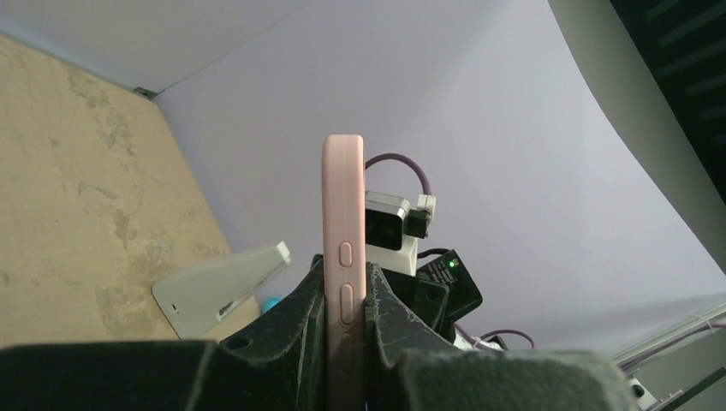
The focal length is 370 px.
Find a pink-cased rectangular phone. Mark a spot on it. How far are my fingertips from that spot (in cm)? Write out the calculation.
Where the fingertips would meet: pixel (348, 269), depth ≈ 14.8 cm
Pink-cased rectangular phone: pixel (343, 167), depth ≈ 10.7 cm
Ahead = object depth - fingertip depth = 10.7 - 14.8 = -4.1 cm
Right of the fingertips ≈ 0.1 cm
Down from the fingertips ≈ -3.6 cm
Total distance = sqrt(ahead^2 + right^2 + down^2) = sqrt((-4.1)^2 + 0.1^2 + (-3.6)^2) = 5.5 cm
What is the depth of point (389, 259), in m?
0.305
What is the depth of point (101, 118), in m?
0.643
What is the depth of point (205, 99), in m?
0.885
